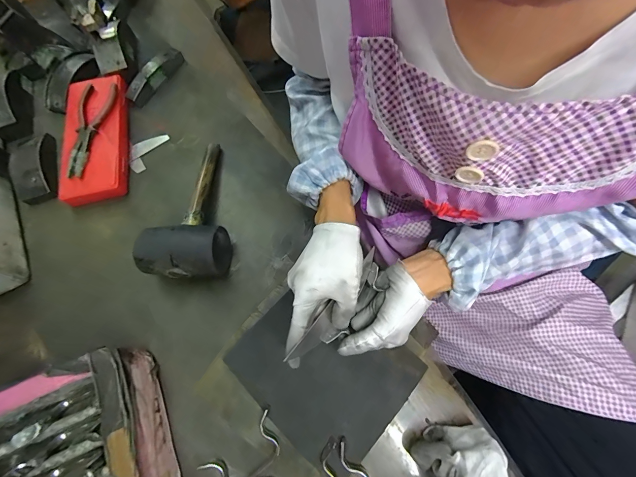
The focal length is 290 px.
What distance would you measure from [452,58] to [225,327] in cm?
39.3

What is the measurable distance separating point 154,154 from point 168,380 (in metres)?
0.381

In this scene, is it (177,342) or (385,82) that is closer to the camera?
(385,82)

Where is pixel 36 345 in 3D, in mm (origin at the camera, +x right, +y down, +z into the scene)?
(-400, 152, 419)

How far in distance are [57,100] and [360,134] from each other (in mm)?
636

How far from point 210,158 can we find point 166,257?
0.193 meters

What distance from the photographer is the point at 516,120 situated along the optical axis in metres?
0.179

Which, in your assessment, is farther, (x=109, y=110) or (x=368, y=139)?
(x=109, y=110)

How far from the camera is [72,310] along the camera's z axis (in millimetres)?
436

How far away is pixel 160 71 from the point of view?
22.65 inches

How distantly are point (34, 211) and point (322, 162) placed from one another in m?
0.517

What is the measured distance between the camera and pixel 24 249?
46.5cm

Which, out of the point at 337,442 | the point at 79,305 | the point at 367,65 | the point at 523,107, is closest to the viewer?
the point at 523,107

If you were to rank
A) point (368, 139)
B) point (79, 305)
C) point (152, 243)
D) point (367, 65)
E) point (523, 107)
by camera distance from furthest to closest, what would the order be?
point (79, 305) → point (152, 243) → point (368, 139) → point (367, 65) → point (523, 107)

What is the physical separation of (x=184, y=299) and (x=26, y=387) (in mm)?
179

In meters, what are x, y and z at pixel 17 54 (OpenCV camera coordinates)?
(-0.610, -0.374, 0.598)

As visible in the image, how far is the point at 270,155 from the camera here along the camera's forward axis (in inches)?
20.49

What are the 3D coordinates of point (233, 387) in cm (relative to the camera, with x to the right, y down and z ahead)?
(-10.9, 19.3, 38.1)

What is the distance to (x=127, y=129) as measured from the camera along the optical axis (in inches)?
21.36

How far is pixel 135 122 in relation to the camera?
552 millimetres

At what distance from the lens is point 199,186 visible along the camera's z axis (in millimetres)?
464

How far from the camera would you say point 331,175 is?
1.051 ft

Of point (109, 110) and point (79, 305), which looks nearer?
point (79, 305)
